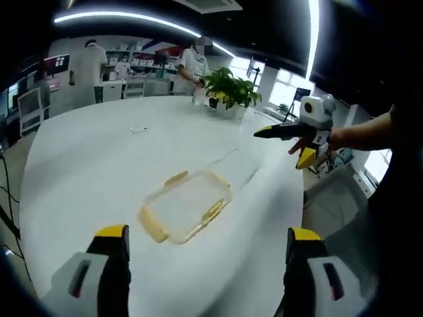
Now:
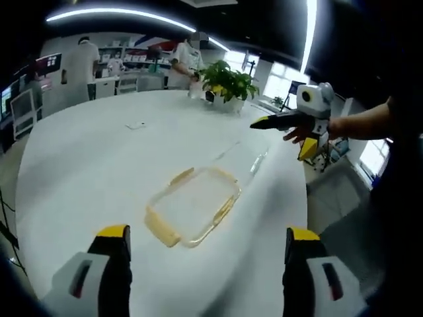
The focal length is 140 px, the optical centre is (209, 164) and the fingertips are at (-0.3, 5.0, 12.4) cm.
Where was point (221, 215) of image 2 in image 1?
[210, 216]
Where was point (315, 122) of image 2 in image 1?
[316, 132]
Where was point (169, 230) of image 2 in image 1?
[159, 227]
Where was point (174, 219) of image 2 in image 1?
[165, 217]
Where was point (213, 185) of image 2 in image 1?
[206, 188]
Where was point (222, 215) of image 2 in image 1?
[211, 216]
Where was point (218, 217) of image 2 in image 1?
[207, 218]
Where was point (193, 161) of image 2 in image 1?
[189, 165]
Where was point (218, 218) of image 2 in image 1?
[207, 219]
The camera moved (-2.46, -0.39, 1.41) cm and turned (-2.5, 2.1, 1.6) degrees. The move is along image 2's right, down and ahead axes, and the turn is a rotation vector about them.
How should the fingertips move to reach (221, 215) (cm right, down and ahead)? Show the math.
Same point in image 1: (210, 216)
Lens distortion: small
Corrected for the turn = (210, 216) rotated by (2.5, -2.1, -1.6) degrees = (206, 209)
Parallax in x = 206 - 221 = -15 px
Pixels from centre = 206 - 209 = -3 px
Depth = (focal length * move right - pixels from centre * move ahead) / parallax = (140 * (-2.46) - (-3) * 1.41) / (-15) = (-344.4 - (-4.23)) / (-15) = -340.17 / (-15) = 22.7 cm
Right of the camera ≈ 2.1 cm
Down from the camera ≈ 8.8 cm
From the fingertips = (right, down, depth) - fingertips = (2.1, 8.8, 22.7) - (-0.3, 5.0, 12.4) = (2.4, 3.8, 10.3) cm
Between the fingers? no
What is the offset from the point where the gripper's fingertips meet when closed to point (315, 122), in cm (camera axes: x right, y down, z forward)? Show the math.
Same point in image 1: (316, 132)
Lens distortion: too large to triangulate
Estimated depth ≈ 20.8 cm
Right of the camera ≈ 21.0 cm
Down from the camera ≈ -8.2 cm
From the fingertips = (right, down, depth) - fingertips = (21.0, -8.2, 20.8) - (-0.3, 5.0, 12.4) = (21.3, -13.2, 8.4) cm
Between the fingers? no
